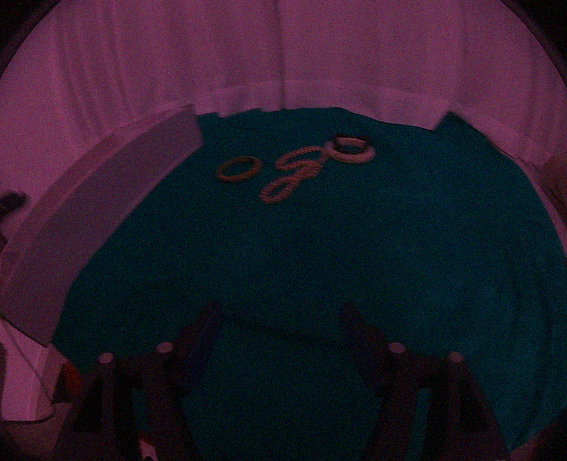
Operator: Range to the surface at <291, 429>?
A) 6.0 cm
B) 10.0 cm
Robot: B
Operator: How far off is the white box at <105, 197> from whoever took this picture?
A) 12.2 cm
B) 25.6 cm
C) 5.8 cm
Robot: B
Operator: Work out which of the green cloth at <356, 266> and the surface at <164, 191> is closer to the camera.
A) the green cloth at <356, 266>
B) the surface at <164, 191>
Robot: A
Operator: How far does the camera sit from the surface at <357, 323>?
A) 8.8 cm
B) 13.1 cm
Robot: A
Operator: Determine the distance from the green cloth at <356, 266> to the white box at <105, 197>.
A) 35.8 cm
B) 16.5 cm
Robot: A
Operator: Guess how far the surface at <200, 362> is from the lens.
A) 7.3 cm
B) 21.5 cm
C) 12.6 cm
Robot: A
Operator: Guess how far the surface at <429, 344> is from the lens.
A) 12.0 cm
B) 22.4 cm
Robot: A
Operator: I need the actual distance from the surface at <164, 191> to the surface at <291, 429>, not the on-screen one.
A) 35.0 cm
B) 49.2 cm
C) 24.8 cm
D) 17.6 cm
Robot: A
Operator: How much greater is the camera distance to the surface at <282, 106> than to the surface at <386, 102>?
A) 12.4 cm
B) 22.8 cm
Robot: A
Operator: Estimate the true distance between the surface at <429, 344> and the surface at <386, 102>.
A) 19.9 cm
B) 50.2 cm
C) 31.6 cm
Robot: B
